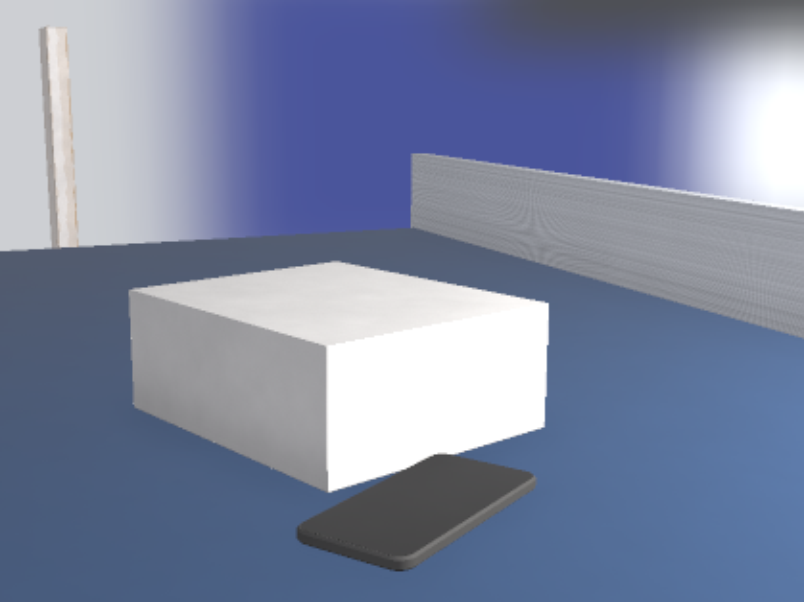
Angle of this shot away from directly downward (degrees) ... 79 deg
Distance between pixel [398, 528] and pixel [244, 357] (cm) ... 18cm
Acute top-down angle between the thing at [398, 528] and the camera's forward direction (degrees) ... 33 deg
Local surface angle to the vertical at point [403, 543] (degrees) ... 90 deg
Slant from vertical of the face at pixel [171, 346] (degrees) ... 0 deg
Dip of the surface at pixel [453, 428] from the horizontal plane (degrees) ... 90 deg
